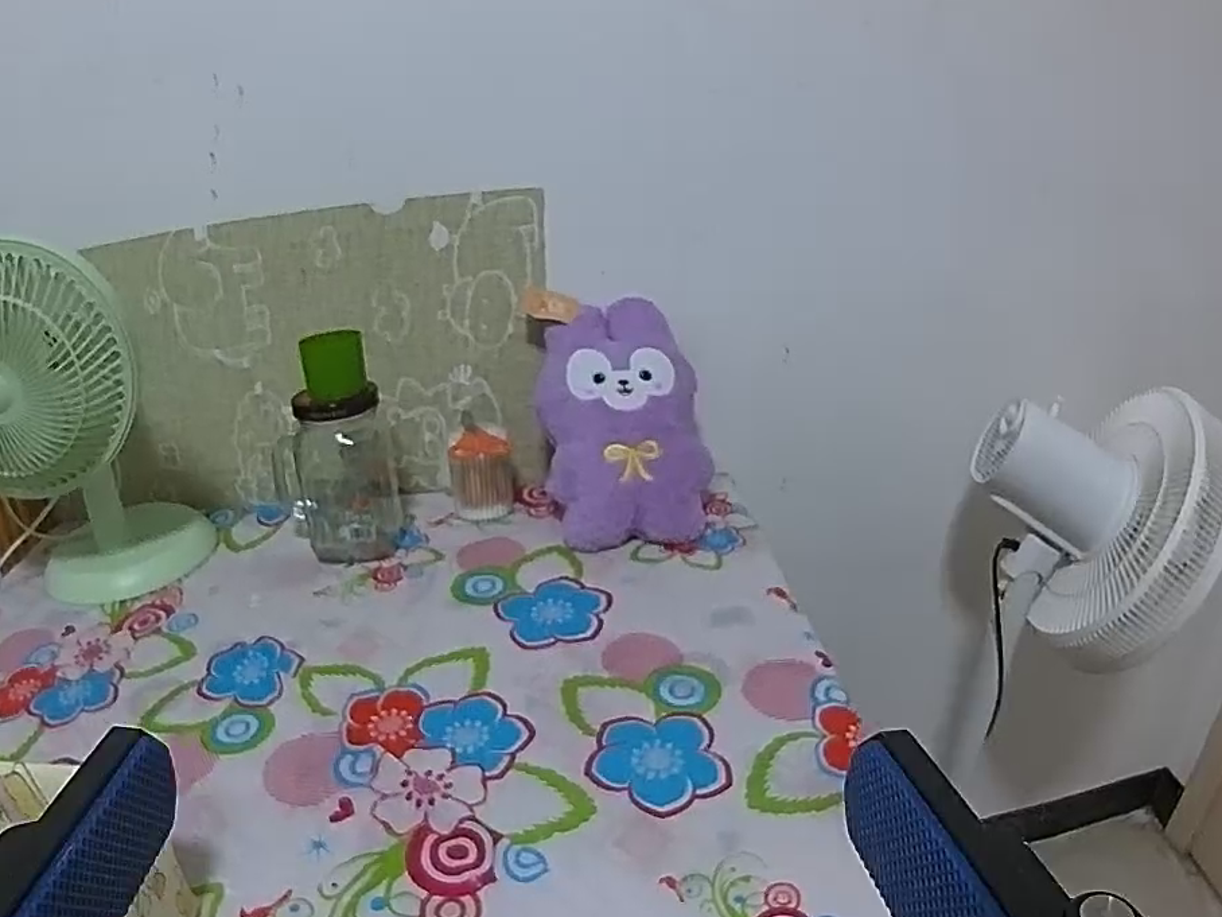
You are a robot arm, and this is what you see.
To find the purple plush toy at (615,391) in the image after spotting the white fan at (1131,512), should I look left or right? left
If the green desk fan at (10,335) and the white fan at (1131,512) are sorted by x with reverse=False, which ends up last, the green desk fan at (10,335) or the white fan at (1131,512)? the white fan
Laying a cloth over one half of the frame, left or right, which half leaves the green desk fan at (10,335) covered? left
